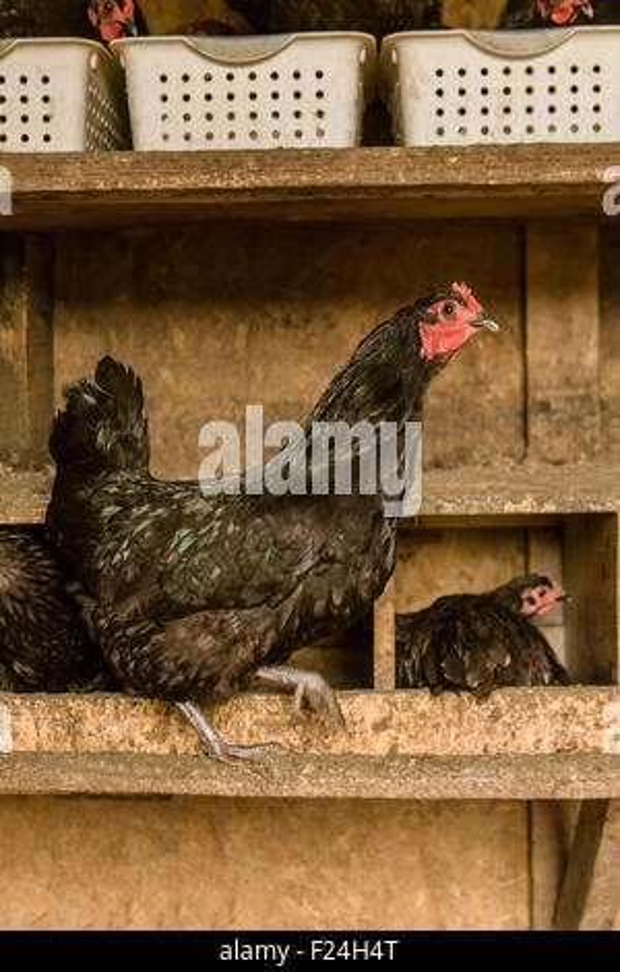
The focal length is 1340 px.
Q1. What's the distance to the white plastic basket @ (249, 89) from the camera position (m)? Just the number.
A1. 1.4

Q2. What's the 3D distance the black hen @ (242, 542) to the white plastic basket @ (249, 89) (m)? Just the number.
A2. 0.5

